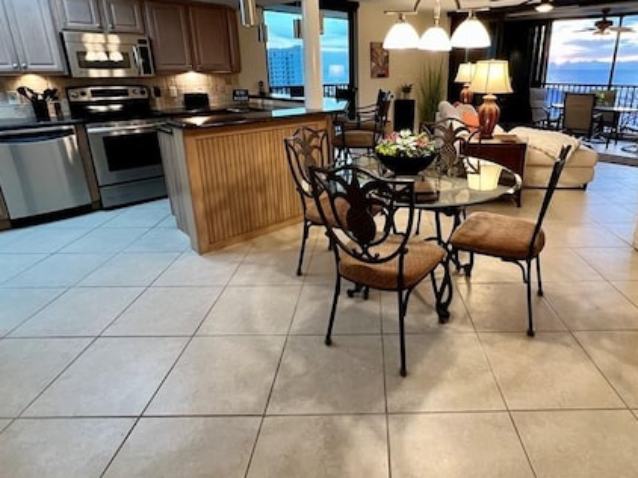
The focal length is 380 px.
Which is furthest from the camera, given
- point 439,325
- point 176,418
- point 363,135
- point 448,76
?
point 448,76

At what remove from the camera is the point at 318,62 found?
343cm

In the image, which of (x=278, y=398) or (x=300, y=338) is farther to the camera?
(x=300, y=338)

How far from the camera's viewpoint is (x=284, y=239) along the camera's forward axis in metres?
3.35

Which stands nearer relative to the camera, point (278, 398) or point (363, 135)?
point (278, 398)

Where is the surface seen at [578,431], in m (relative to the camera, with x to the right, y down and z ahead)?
(1.03, 0.75, 1.46)

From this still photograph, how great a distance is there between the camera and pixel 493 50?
7146 mm

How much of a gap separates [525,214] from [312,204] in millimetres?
2166

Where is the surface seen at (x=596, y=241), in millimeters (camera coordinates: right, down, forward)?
(2324, 20, 2903)

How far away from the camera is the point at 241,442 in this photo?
5.34ft

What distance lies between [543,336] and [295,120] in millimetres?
2478

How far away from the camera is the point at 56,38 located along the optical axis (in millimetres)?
3880

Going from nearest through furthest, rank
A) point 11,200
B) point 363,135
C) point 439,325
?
point 439,325 < point 11,200 < point 363,135

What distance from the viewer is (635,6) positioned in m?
5.69

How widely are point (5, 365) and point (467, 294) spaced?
97.2 inches

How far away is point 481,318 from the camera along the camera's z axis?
7.06 feet

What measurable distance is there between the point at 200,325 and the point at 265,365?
0.54 metres

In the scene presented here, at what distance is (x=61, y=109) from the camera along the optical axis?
4243mm

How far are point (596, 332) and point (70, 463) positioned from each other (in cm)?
242

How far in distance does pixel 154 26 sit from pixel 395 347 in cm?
428

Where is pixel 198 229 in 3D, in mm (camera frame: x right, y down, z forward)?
(-880, -100, 3084)

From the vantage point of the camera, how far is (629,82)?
7169 millimetres

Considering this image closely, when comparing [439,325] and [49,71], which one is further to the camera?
[49,71]
